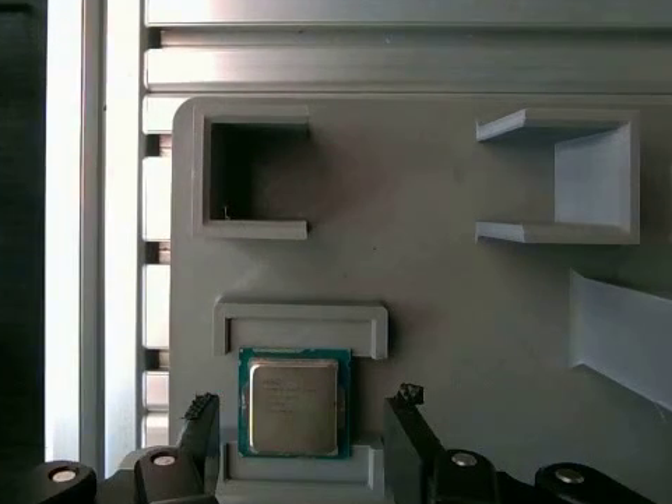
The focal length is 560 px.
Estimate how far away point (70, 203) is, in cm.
20.7
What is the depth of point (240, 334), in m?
0.189
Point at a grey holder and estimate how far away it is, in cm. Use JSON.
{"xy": [595, 143], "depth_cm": 16.7}
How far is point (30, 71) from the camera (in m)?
1.082
